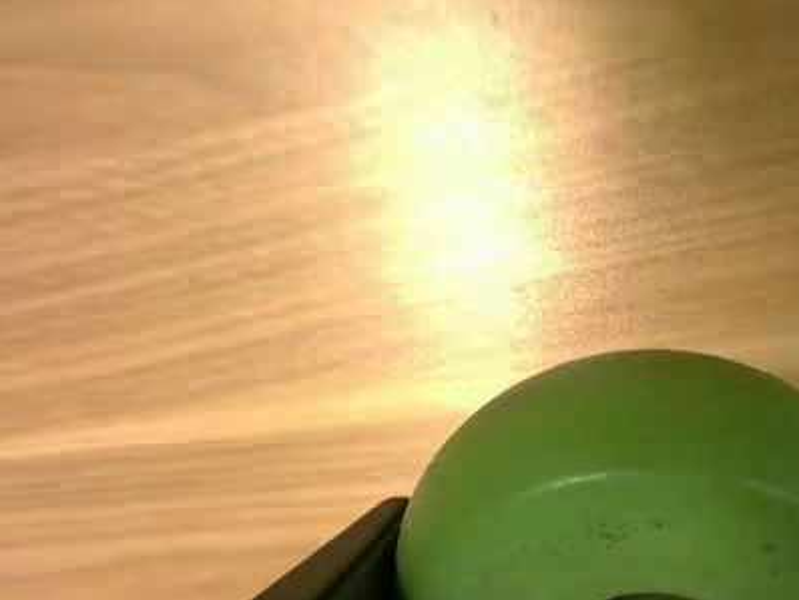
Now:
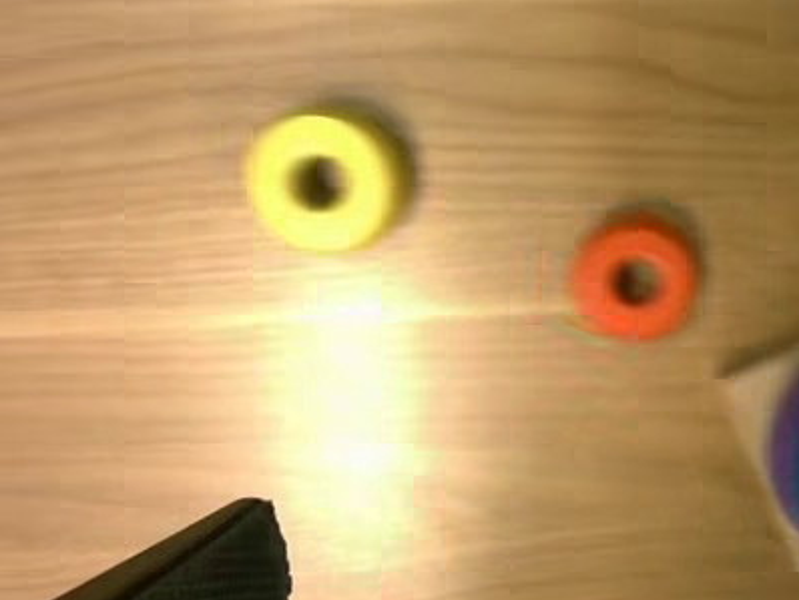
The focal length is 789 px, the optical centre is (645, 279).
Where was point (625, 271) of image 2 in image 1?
out of view
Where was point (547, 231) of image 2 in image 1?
out of view
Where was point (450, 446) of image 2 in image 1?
out of view
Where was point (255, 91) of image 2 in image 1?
out of view
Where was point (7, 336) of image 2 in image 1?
out of view
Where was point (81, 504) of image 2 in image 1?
[65, 73]
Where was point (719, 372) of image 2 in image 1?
out of view
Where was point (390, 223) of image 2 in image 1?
out of view
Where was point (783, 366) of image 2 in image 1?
out of view
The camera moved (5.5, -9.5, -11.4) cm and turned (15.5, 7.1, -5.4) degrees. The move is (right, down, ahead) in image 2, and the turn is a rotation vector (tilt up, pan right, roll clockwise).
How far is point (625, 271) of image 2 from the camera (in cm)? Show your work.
In image 1: out of view, so can't triangulate
Estimated depth ≈ 28.0 cm
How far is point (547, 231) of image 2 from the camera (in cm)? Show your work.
In image 1: out of view, so can't triangulate
Estimated depth ≈ 27.7 cm
